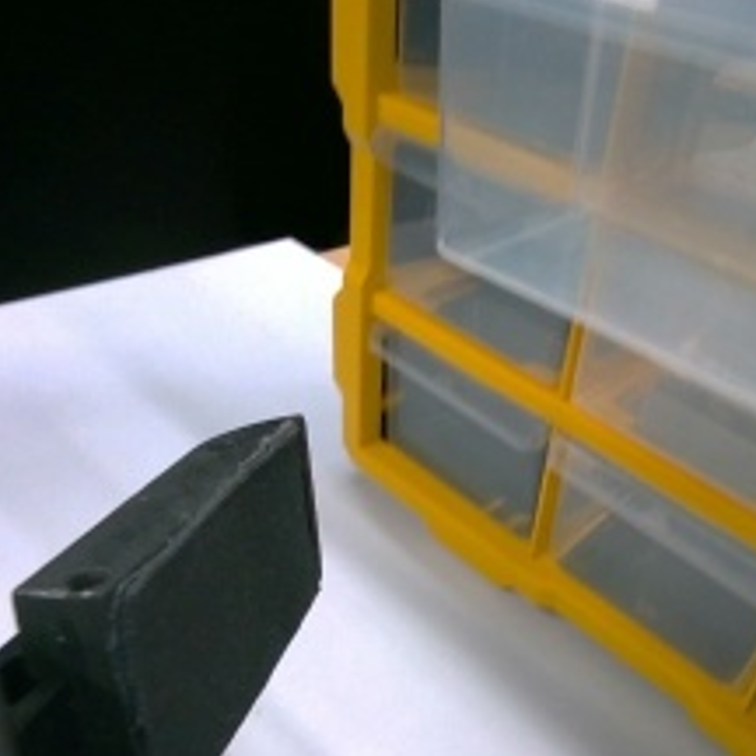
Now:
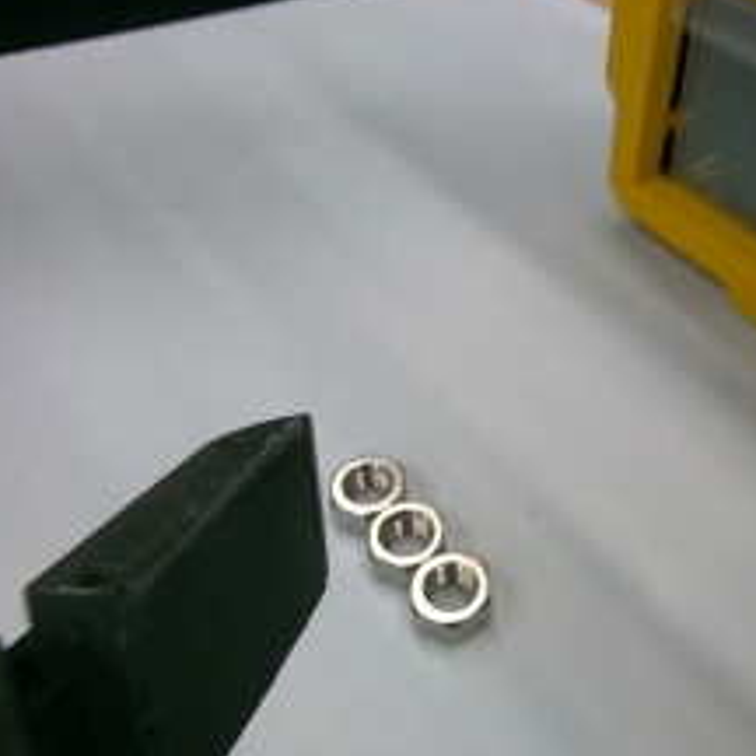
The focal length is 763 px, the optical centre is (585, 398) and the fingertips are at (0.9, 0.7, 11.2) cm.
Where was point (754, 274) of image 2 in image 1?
[439, 514]
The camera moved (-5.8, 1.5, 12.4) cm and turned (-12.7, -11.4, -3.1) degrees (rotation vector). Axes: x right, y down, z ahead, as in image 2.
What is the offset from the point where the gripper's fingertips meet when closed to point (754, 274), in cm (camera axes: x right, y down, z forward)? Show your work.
Match in image 1: (439, 514)
Lens distortion: small
With the camera's turn undone = (439, 514) rotated by (12.7, 11.4, 3.1) degrees = (592, 339)
Shift in x = 592 - 754 = -162 px
Pixels from centre = 592 - 585 = 7 px
Depth = (focal length * move right - pixels from centre * move ahead) / shift = (763 * (-5.8) - 7 * 12.4) / (-162) = (-4425.4 - 86.8) / (-162) = -4512.2 / (-162) = 27.9 cm
Right of the camera = (x - centre x) * depth / focal length = (754 - 585) * 27.9 / 763 = 6.2 cm
Down from the camera = (y - centre y) * depth / focal length = (274 - 398) * 27.9 / 763 = -4.5 cm
Offset = (right, down, depth) - fingertips = (6.2, -4.5, 27.9) - (0.9, 0.7, 11.2) = (5.3, -5.2, 16.7) cm
Between the fingers? no
